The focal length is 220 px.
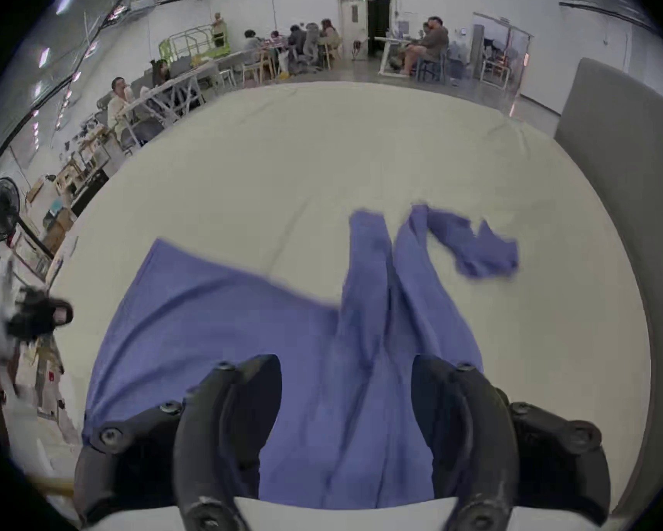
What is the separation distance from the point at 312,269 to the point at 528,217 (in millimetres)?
398

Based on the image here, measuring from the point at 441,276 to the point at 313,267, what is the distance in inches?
6.29

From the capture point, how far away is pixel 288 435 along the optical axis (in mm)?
171

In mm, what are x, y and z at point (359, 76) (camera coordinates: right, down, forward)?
(429, -3299, 2879)

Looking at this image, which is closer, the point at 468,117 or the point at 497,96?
the point at 468,117

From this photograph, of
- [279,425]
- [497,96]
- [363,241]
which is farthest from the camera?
[497,96]

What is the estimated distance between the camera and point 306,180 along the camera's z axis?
14.48 inches

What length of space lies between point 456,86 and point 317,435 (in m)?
5.008

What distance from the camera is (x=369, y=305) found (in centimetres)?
22.9

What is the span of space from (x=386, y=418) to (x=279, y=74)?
5.171 metres

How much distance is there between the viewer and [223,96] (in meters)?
0.954

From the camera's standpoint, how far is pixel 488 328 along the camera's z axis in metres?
0.206

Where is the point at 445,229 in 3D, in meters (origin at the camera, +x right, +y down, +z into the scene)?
(0.158, -0.050, 0.274)

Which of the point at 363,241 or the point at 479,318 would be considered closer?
the point at 479,318

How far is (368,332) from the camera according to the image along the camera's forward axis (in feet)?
0.707

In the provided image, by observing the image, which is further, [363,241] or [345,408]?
[363,241]

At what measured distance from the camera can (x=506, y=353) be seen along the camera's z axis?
187 millimetres

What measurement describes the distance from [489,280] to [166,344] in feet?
1.424

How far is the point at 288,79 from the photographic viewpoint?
3.082m

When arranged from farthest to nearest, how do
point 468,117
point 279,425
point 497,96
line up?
point 497,96
point 468,117
point 279,425

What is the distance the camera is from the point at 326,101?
62.7cm

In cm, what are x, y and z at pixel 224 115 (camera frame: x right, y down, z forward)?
(-44.9, -60.3, 69.0)

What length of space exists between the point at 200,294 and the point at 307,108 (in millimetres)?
643
